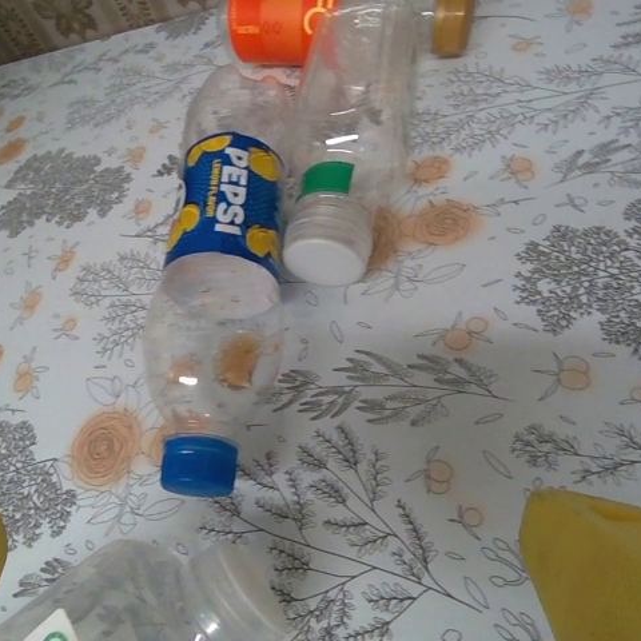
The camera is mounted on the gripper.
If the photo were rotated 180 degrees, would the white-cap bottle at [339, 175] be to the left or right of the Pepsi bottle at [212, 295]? left
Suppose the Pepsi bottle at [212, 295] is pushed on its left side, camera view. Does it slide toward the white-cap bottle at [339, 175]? yes
